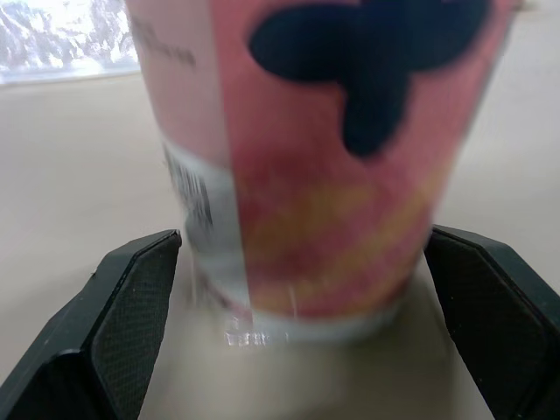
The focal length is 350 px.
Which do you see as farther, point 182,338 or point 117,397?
point 182,338

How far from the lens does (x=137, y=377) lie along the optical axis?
0.068 m

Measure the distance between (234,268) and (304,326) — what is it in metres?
0.025

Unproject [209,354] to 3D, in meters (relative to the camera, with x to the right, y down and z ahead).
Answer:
(-0.018, 0.036, 0.085)

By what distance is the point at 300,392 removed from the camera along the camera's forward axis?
7.9 centimetres

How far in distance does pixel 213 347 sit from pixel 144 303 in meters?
0.023

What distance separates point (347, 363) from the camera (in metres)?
0.084

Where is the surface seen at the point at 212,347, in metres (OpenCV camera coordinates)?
(-0.017, 0.035, 0.086)

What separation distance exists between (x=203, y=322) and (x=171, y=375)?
0.049 feet

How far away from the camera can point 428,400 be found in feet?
0.252

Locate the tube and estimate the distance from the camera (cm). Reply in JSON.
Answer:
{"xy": [324, 157], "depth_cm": 5.2}

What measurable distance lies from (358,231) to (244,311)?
1.61 inches

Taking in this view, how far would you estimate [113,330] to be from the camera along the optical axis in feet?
0.197

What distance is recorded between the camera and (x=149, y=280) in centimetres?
7.7

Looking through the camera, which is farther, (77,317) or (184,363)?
(184,363)

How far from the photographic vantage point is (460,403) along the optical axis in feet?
0.248

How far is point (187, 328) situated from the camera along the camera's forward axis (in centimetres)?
9.0
